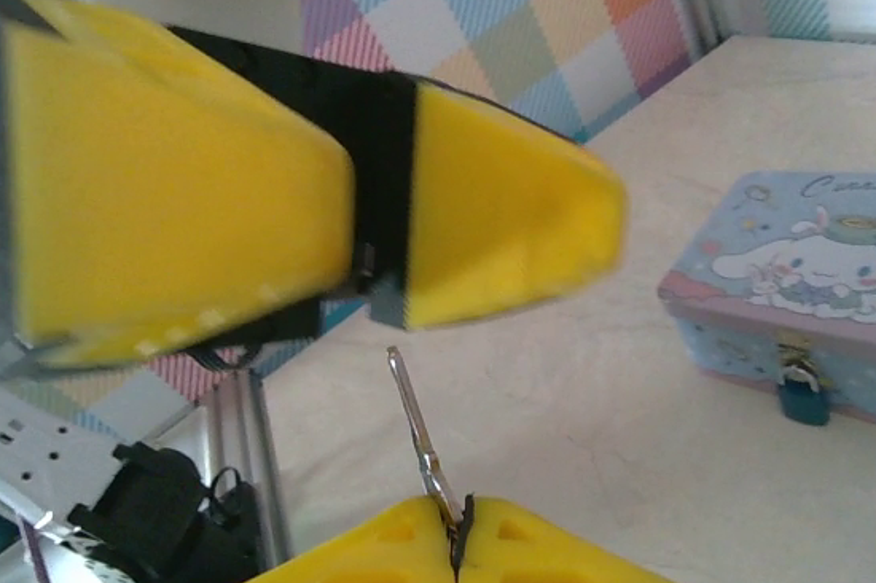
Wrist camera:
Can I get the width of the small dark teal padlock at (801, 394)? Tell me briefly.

2.4 cm, roughly.

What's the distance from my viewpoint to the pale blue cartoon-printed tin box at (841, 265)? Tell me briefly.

Close to 33.8 cm.

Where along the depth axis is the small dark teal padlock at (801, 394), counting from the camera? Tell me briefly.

34.9 cm from the camera.

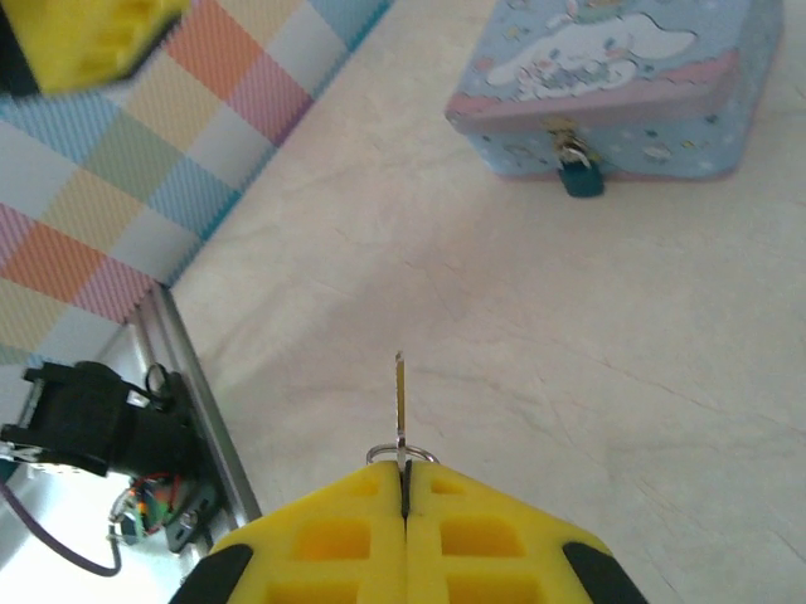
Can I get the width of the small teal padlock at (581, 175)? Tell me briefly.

2.4 cm, roughly.

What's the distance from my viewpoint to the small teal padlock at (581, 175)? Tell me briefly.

Close to 32.1 cm.

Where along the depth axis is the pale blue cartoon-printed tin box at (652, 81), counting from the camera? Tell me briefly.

25.5 cm from the camera.

